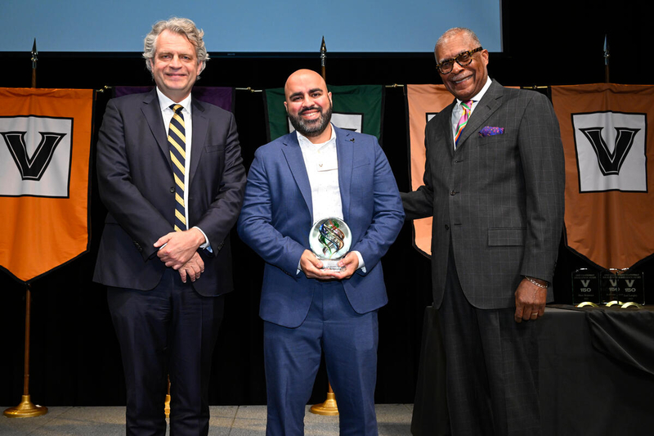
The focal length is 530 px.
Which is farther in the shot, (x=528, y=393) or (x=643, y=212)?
(x=643, y=212)

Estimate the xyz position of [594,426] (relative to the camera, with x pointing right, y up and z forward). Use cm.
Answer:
(132, -103, 261)

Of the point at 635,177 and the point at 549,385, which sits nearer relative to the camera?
the point at 549,385

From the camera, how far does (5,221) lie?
3.92 metres

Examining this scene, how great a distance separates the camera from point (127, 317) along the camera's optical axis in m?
1.97

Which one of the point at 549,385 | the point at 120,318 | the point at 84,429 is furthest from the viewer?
the point at 84,429

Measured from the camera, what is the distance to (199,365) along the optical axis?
205cm

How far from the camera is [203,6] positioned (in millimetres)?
4160

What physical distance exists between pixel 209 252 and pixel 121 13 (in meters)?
2.90

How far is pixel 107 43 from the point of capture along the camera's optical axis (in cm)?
414

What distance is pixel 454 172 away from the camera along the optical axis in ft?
7.07

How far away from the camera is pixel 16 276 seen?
3871 millimetres

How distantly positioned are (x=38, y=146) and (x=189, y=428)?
289cm

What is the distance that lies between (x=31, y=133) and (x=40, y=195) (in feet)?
1.57

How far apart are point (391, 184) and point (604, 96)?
291 cm

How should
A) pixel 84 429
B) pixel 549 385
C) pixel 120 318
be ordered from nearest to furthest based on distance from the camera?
pixel 120 318
pixel 549 385
pixel 84 429

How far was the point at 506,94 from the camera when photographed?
7.09ft

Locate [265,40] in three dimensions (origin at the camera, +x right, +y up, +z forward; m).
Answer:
(-0.49, 1.42, 4.22)

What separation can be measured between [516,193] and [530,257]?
266 mm

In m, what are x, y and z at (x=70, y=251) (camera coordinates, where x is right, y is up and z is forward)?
(-1.91, -0.25, 3.94)

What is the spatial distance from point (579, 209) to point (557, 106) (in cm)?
83

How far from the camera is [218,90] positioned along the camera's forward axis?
403cm
